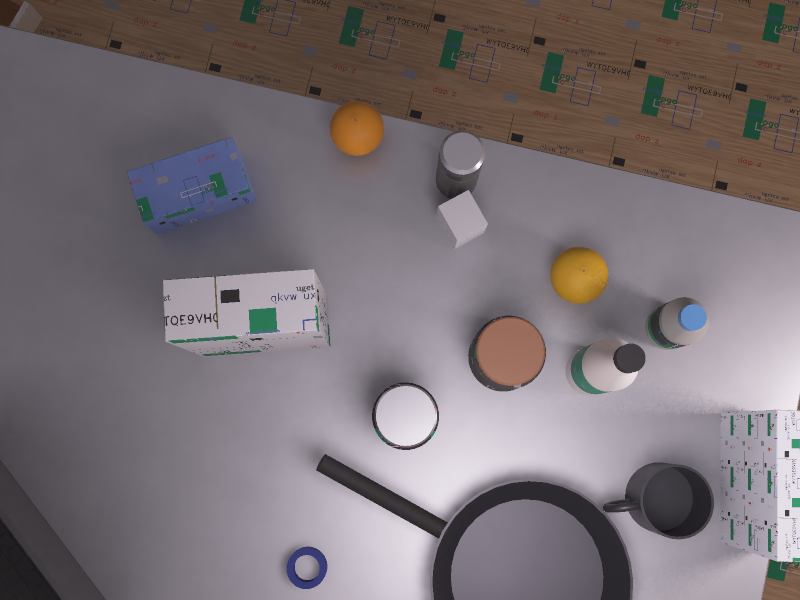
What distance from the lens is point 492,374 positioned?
1171mm

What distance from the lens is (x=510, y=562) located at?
123.6cm

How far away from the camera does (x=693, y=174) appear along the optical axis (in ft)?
6.99

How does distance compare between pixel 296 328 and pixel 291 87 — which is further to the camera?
pixel 291 87

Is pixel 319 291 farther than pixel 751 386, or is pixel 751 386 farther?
pixel 751 386

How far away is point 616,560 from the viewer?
47.74 inches

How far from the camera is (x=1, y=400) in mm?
1265

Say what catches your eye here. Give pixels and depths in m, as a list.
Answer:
- bottle (677, 323): 1.179 m

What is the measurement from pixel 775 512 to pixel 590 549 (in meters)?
0.25

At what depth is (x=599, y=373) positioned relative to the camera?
1111 mm

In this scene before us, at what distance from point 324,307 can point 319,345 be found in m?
0.06

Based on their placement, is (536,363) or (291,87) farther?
(291,87)

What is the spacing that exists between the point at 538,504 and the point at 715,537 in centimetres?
22.1

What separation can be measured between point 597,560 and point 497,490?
155 millimetres

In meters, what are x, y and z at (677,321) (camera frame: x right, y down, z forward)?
(0.323, 0.025, 1.178)

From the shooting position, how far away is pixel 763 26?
2173 mm

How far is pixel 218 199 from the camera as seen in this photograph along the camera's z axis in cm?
123.3

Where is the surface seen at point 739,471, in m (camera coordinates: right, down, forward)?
(0.398, 0.201, 1.185)
